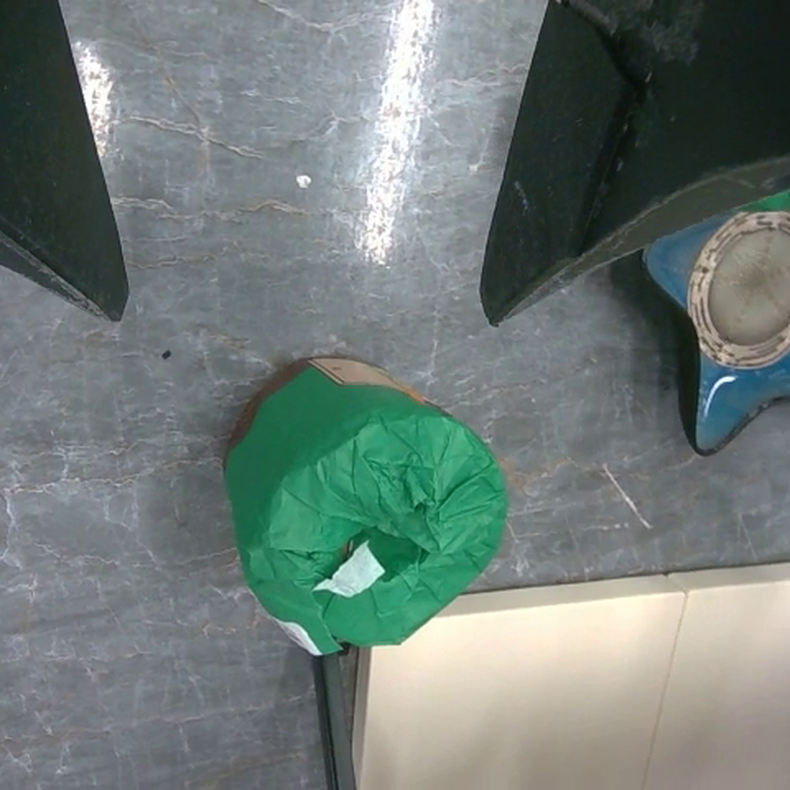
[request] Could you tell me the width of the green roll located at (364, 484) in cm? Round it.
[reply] 14 cm
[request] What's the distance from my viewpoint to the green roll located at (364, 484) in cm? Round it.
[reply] 26 cm
